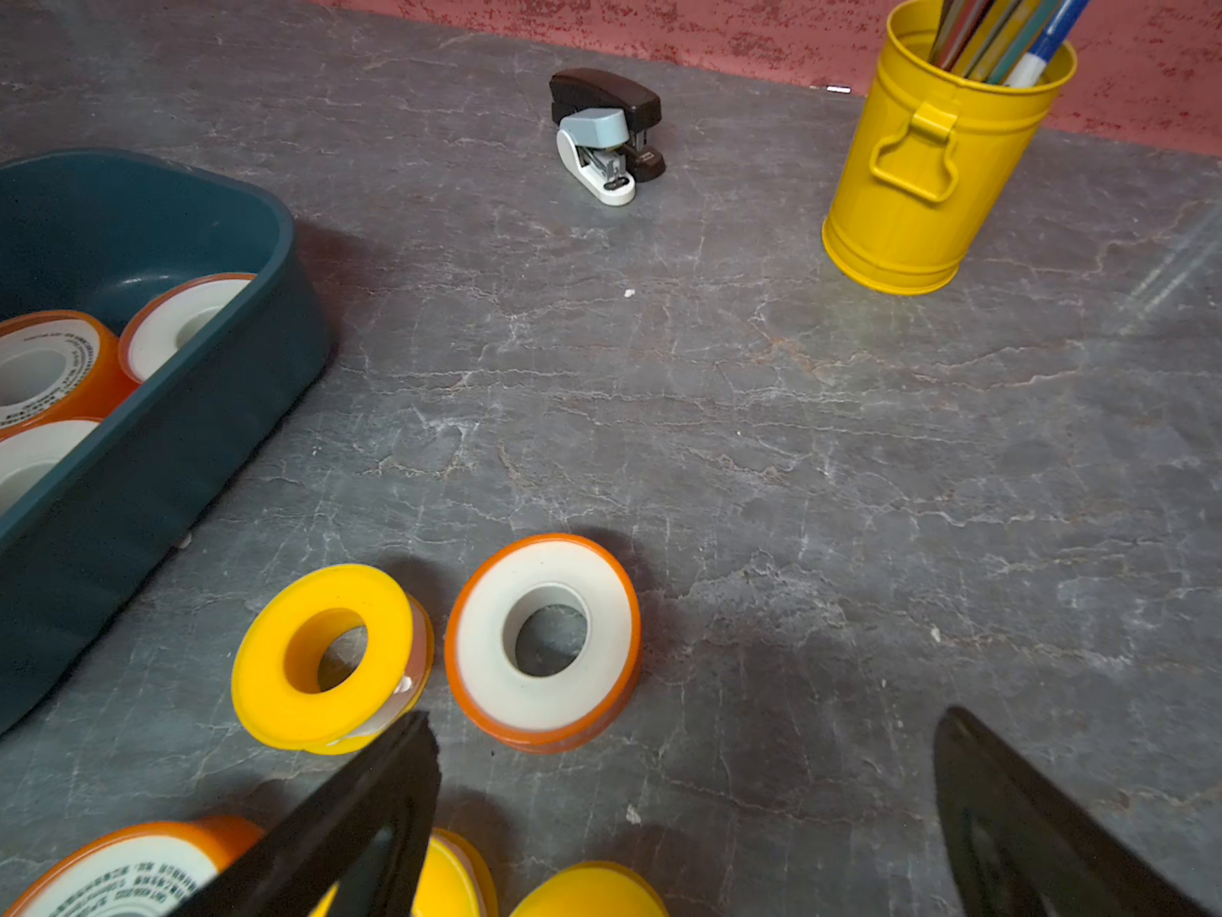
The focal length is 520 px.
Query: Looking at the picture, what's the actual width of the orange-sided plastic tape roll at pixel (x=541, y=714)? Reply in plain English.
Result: Around 2.7 inches across.
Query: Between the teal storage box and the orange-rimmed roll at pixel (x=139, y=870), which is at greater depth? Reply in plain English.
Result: Probably the teal storage box.
